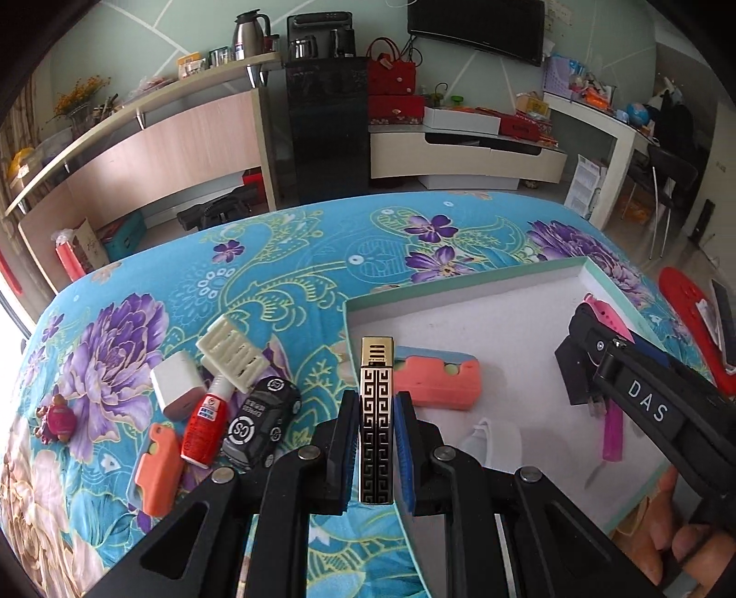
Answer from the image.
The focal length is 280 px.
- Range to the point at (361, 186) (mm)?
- 1194mm
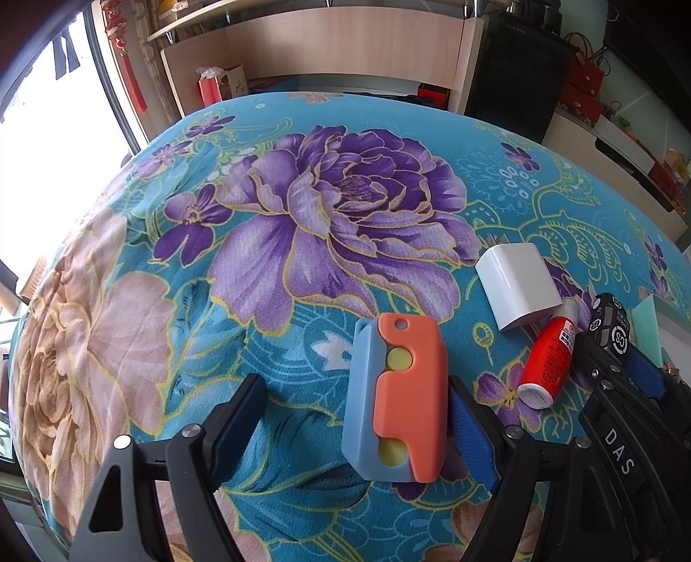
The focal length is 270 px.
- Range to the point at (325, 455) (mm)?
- 101mm
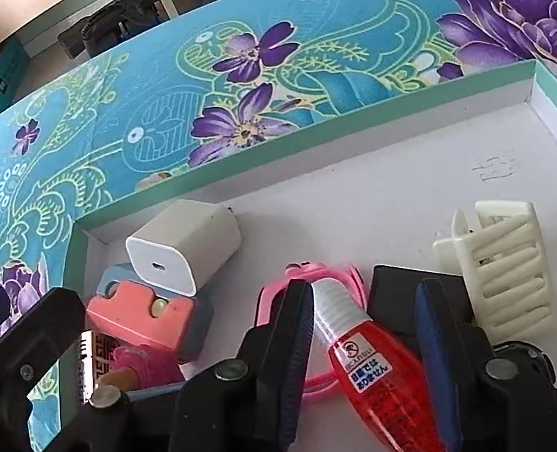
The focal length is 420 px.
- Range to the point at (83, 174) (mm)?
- 303mm
